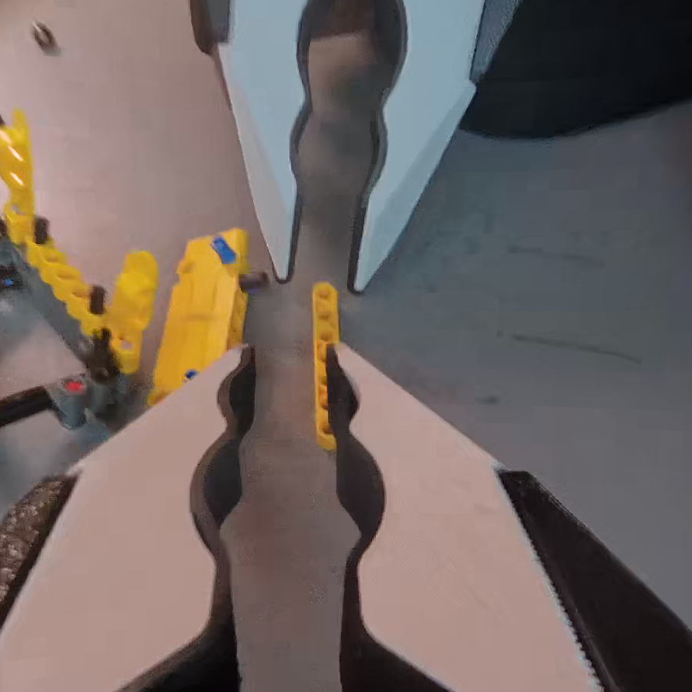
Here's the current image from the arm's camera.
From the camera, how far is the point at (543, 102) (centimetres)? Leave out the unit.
25.7
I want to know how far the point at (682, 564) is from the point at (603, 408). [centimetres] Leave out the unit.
5.0
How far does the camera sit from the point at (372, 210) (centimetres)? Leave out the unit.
18.7
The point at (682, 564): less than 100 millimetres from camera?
no
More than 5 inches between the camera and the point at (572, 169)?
yes
